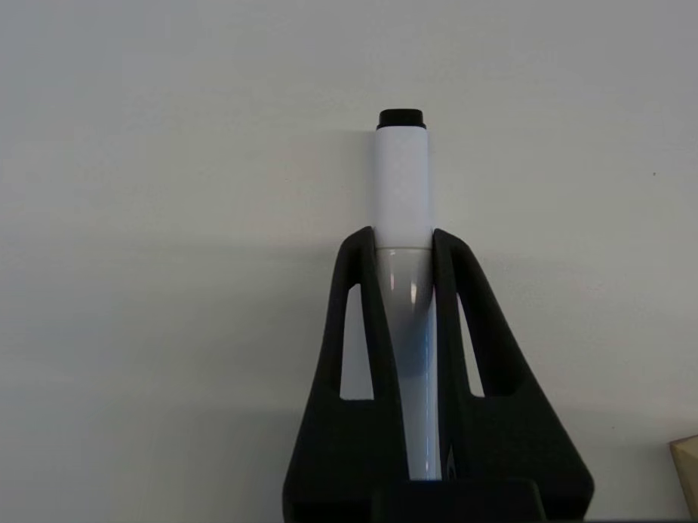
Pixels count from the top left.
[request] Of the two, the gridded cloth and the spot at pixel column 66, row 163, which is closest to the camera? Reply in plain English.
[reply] This image doesn't seem to have a gridded cloth in it.
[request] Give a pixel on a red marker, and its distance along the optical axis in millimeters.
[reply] I don't see the red marker anywhere in the frame.
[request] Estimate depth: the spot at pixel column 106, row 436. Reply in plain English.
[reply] Roughly 141 millimetres.
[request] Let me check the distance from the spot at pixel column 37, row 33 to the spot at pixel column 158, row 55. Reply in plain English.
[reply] Just about 39 millimetres.
